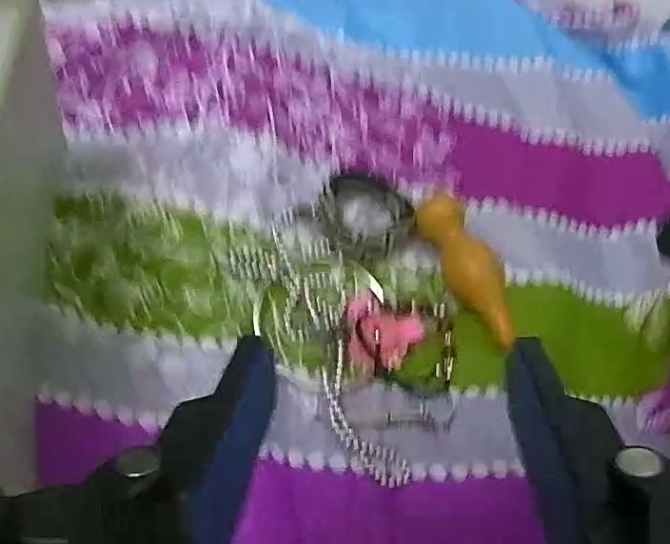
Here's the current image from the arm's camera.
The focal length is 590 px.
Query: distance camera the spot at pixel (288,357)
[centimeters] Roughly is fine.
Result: 25 cm
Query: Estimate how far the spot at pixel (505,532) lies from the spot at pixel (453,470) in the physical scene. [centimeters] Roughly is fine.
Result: 4 cm
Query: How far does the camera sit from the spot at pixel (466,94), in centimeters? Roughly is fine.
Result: 35 cm
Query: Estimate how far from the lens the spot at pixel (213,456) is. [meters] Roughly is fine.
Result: 0.09 m
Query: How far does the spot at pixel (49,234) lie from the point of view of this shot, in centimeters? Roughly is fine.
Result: 24 cm
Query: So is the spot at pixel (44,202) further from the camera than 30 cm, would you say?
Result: No
